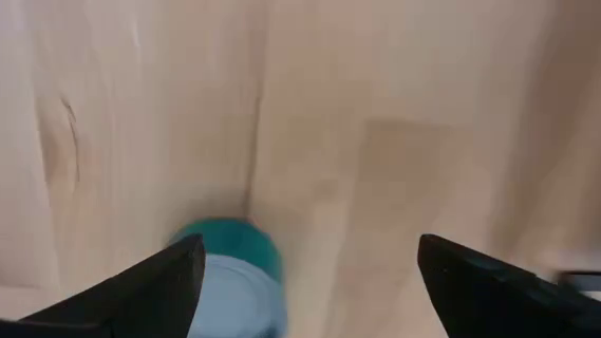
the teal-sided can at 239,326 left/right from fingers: Left: 3.1 cm
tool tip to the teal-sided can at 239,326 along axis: 2.5 cm
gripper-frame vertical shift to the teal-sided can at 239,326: Down: 5.5 cm
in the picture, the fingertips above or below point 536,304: Above
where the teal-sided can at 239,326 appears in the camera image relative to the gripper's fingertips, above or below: Below
